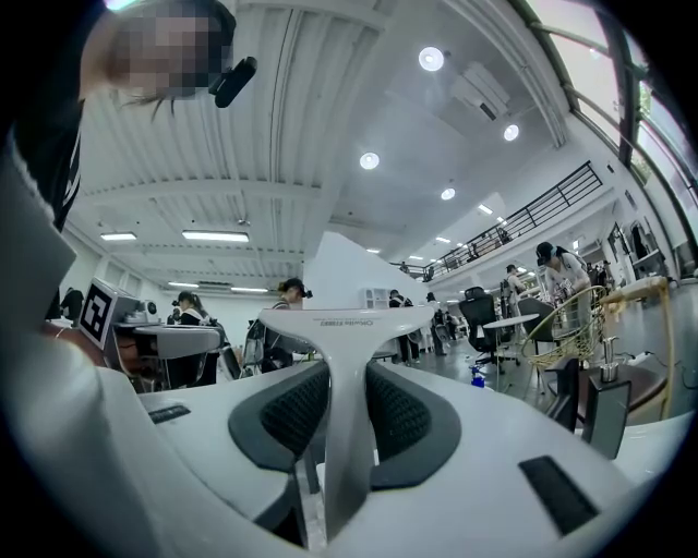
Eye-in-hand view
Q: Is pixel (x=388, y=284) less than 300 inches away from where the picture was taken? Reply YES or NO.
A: YES
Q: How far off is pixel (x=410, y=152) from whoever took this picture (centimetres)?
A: It's about 399.3 centimetres away.
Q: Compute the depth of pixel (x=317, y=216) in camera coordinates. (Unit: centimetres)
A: Approximately 222.5 centimetres.
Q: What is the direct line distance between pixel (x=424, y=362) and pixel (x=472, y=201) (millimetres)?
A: It's about 6259 millimetres.
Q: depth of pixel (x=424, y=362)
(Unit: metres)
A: Somewhere near 3.044 metres.
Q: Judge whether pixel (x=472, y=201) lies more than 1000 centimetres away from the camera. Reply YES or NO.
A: NO
